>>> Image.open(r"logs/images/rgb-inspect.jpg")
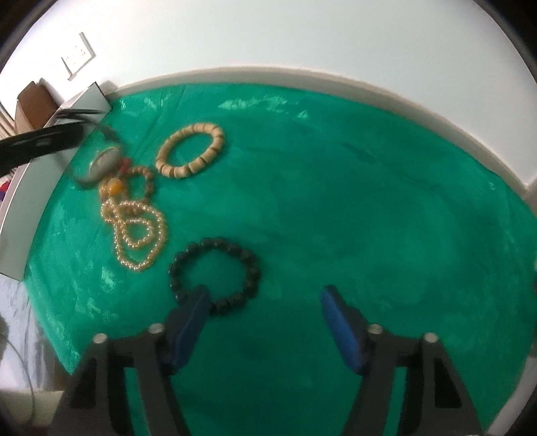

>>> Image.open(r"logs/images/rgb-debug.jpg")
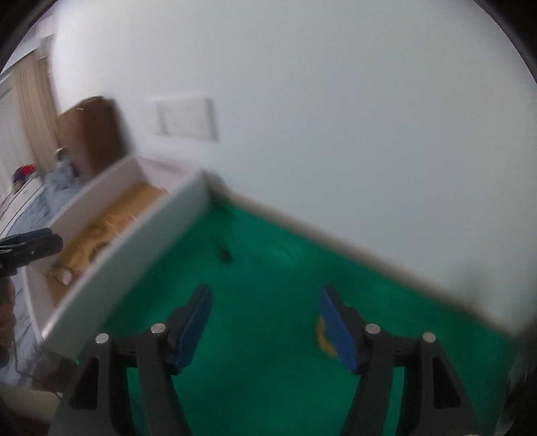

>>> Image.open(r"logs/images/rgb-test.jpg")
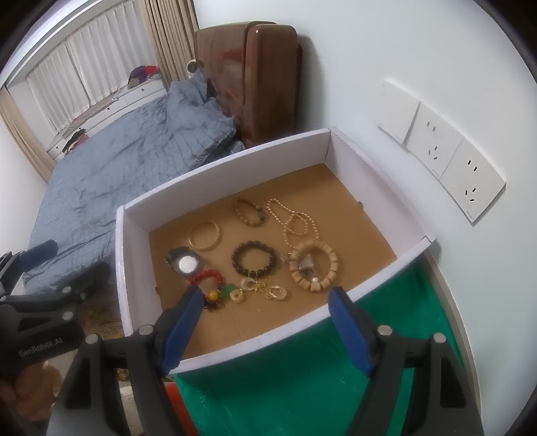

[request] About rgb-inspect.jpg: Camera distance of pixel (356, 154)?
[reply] approximately 7.5 inches
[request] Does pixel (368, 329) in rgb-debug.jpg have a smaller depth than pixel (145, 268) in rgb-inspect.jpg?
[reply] yes
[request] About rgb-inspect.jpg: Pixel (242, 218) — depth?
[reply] approximately 7.3 inches
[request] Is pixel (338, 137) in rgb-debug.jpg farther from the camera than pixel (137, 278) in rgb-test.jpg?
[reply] no
